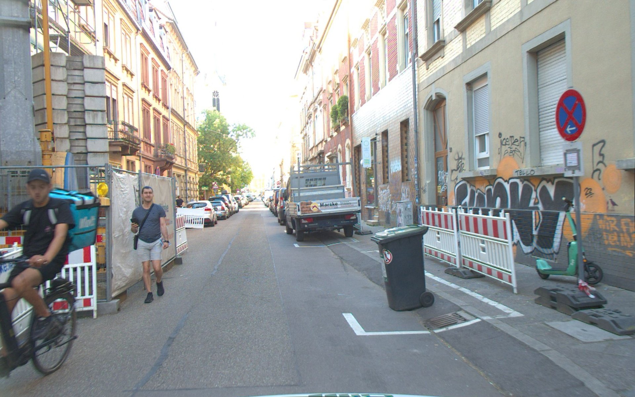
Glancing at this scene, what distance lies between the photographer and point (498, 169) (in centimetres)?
1117

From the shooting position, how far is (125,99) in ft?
93.9

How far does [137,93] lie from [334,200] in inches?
760

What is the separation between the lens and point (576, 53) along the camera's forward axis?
8.38m

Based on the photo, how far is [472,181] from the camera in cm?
1264

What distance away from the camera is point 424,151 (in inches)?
643

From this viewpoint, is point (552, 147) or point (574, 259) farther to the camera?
point (552, 147)

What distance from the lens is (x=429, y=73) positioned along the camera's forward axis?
1568 cm

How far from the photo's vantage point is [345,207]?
17.2 metres

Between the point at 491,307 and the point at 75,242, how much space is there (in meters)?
4.70

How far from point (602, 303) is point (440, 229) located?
4702 mm

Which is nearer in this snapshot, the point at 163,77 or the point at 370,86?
the point at 370,86

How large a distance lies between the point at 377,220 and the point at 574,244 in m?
15.0

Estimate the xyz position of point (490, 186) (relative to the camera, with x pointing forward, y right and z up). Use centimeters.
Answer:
(1169, 368, 19)

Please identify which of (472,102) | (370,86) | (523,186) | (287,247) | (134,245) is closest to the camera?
(134,245)

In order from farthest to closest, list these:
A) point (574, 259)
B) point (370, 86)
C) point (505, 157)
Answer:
point (370, 86) > point (505, 157) > point (574, 259)

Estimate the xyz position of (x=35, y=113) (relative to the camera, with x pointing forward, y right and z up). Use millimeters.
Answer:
(9008, -4852, 1311)

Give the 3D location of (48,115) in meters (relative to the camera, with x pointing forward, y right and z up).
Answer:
(10.97, -5.64, 1.55)

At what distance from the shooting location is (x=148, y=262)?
820 cm

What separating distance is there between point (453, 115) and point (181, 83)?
1570 inches

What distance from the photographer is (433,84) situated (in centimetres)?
1527

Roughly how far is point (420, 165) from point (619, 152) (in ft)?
30.5

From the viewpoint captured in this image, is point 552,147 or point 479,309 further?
point 552,147
